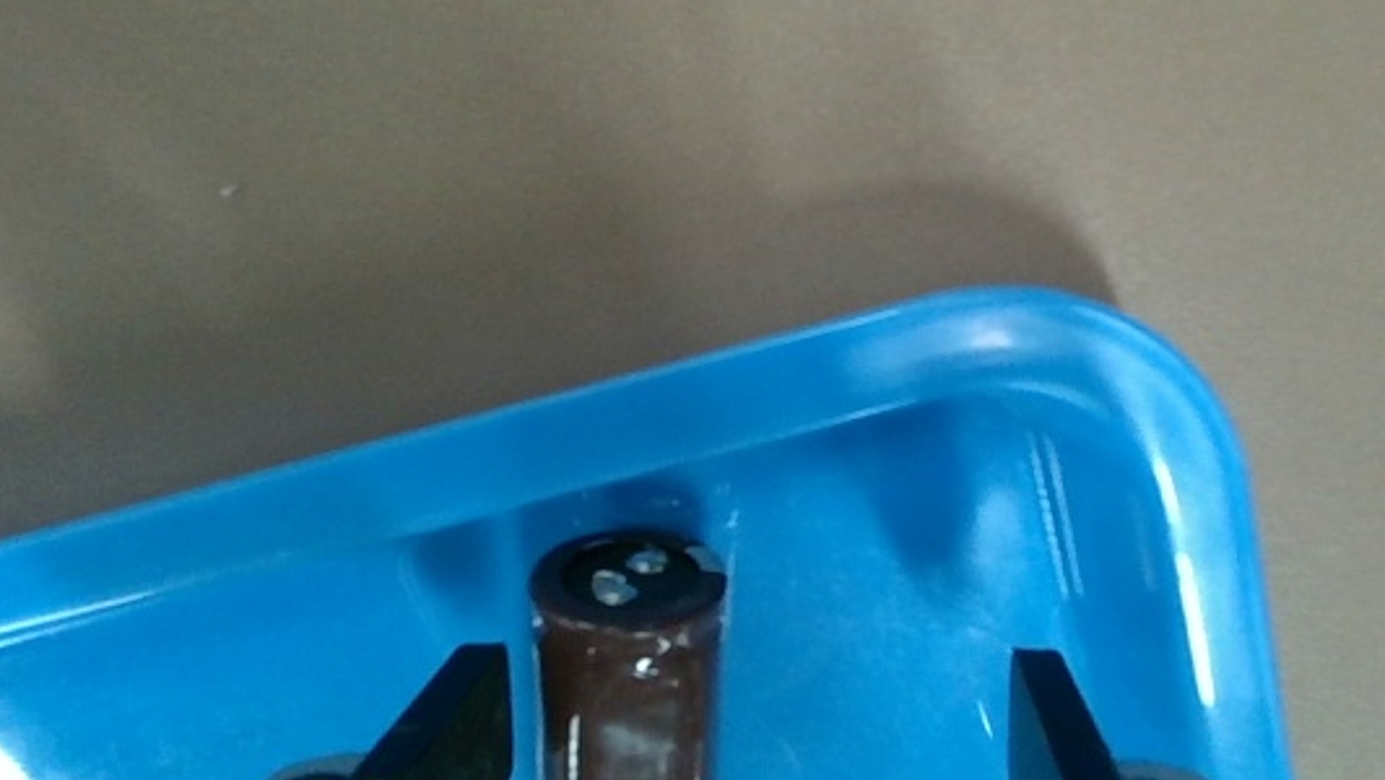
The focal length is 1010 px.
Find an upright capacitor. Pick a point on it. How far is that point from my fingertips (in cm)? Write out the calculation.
Where the fingertips would meet: pixel (758, 716), depth ≈ 16.4 cm
Upright capacitor: pixel (622, 744), depth ≈ 14.8 cm
Ahead = object depth - fingertip depth = 14.8 - 16.4 = -1.6 cm
Right of the fingertips ≈ -1.9 cm
Down from the fingertips ≈ -0.2 cm
Distance = √(ahead² + right² + down²) = √((-1.6)² + (-1.9)² + (-0.2)²) = 2.5 cm
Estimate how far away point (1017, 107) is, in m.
0.152
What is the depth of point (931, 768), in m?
0.184
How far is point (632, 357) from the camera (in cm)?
16.1
